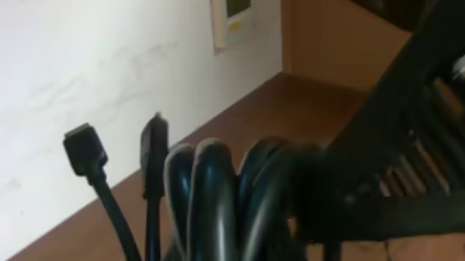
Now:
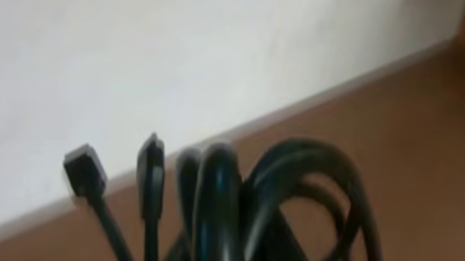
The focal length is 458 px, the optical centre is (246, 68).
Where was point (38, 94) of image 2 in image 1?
out of view
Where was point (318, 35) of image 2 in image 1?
[123, 108]
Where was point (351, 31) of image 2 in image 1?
[163, 94]
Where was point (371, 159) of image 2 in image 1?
hidden
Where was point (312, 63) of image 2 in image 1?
[126, 138]
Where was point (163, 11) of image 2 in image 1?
out of view
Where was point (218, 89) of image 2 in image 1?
[9, 197]
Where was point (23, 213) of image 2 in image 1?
out of view
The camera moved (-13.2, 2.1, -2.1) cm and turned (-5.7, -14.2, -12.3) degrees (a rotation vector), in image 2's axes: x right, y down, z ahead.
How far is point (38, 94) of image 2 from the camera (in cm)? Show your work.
In image 1: out of view, so can't triangulate
Depth ≈ 50.7 cm
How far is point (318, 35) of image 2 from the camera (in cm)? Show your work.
In image 1: (123, 108)
Lens distortion: small
Without the rotation = (123, 108) rotated by (5.7, 14.2, 12.3) degrees = (238, 48)
Parallax in x = 238 - 318 = -80 px
Pixels from centre = 238 - 246 = -8 px
Depth = (focal length * move right - pixels from centre * move ahead) / parallax = (458 * (-13.2) - (-8) * (-2.1)) / (-80) = (-6045.6 - 16.8) / (-80) = -6062.4 / (-80) = 75.8 cm
